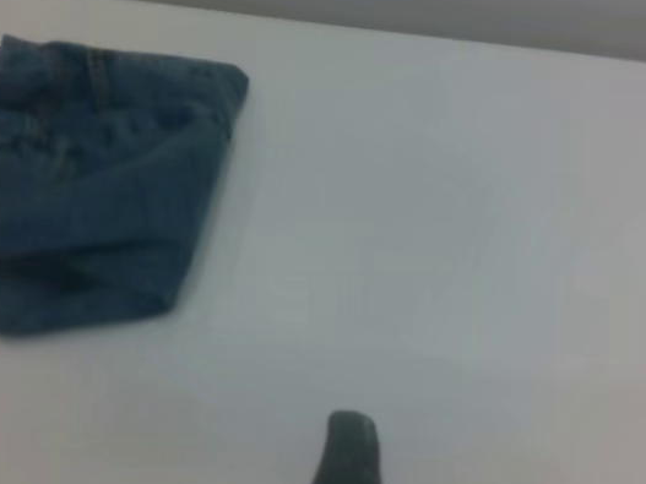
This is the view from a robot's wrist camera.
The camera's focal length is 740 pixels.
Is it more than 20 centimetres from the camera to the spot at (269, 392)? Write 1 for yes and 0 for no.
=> 1
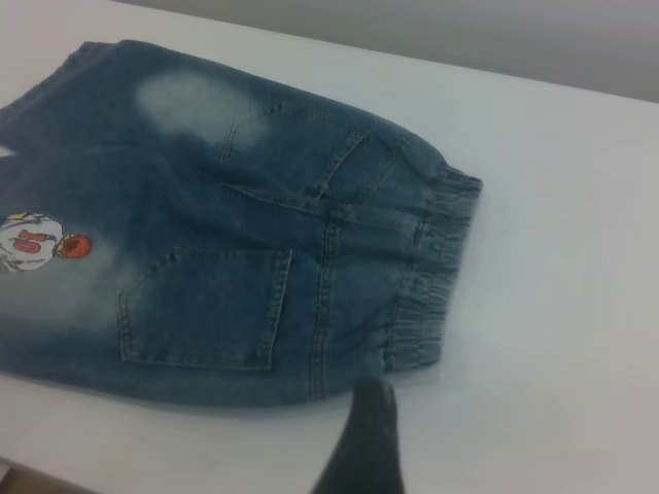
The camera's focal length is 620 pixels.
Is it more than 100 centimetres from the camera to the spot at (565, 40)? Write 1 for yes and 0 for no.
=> 0
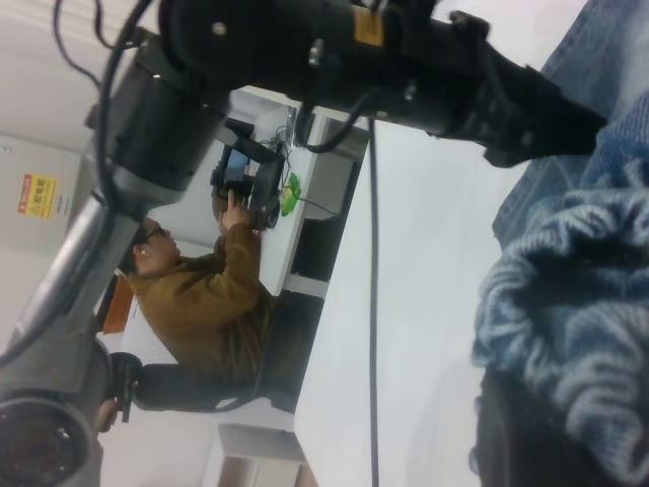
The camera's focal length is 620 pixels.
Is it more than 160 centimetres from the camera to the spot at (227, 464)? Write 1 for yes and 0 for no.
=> 1
